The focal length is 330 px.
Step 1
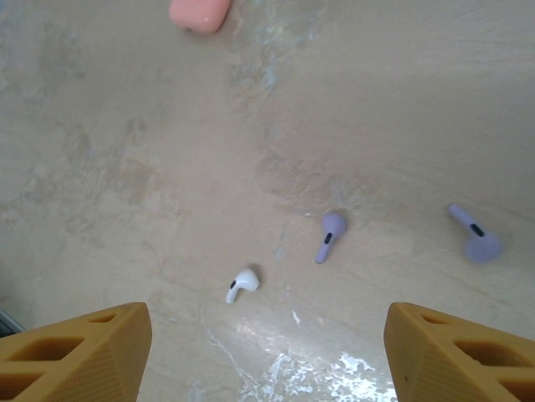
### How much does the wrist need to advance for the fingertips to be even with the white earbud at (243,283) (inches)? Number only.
4.3

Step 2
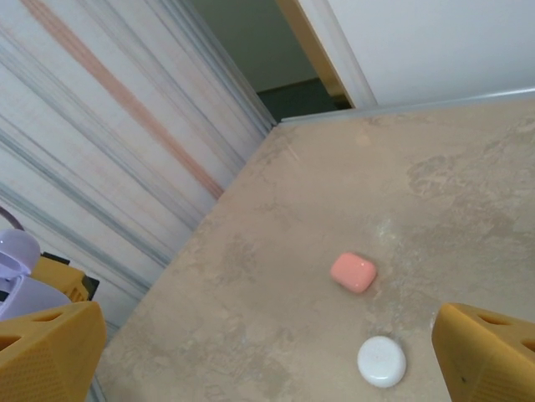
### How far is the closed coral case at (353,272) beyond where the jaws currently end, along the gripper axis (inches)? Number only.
10.7

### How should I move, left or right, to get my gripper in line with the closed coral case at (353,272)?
right

